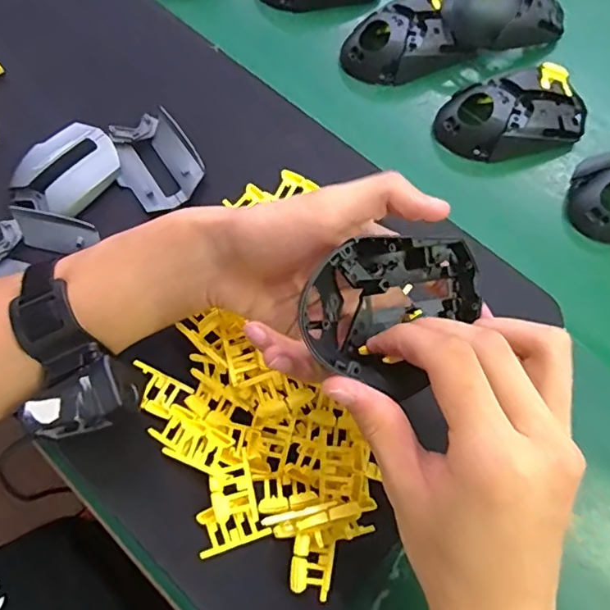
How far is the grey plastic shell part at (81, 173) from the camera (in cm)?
40.4
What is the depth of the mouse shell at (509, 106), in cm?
42.1
